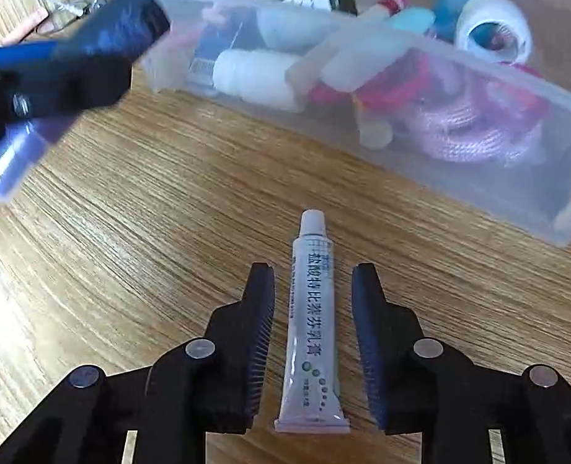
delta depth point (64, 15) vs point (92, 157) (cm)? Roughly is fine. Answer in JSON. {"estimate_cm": 12}
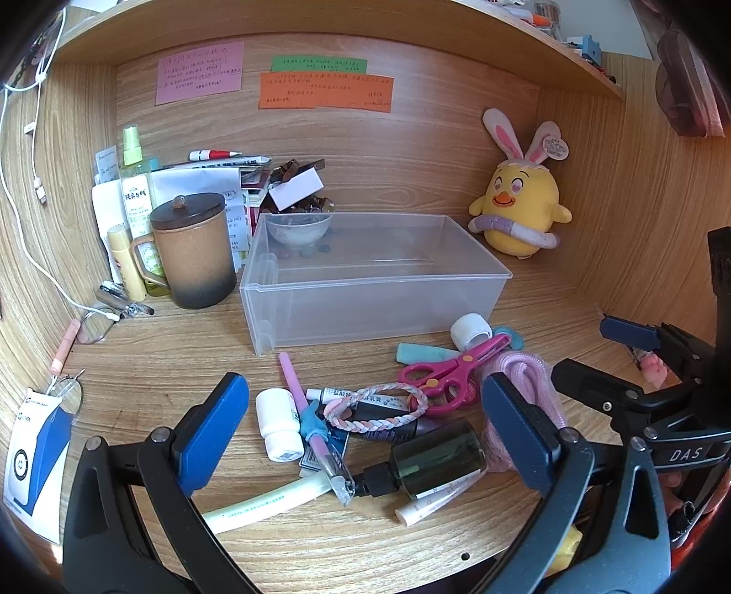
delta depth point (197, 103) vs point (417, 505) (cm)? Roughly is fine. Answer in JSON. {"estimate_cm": 16}
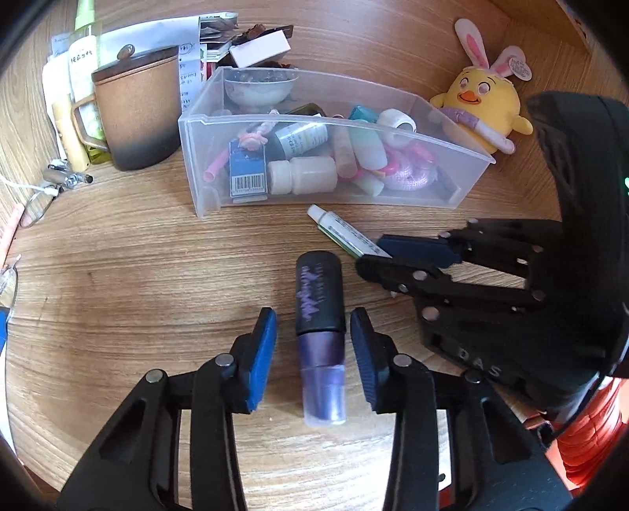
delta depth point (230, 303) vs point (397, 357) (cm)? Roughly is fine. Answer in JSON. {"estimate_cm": 5}
